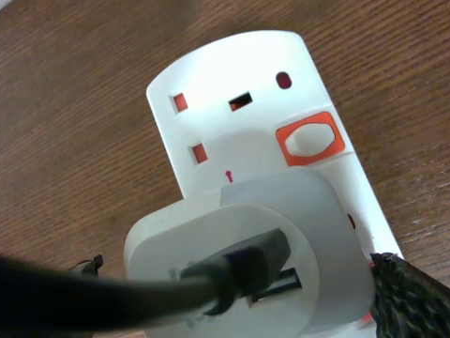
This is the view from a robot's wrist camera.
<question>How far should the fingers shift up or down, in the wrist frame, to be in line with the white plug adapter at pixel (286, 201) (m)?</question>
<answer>The vertical component of the white plug adapter at pixel (286, 201)'s offset from the gripper axis, in the wrist image, is 0.032 meters up.</answer>
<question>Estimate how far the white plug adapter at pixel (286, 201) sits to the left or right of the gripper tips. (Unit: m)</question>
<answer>Compared with the fingertips, the white plug adapter at pixel (286, 201) sits off to the side by 0.014 meters to the right.</answer>
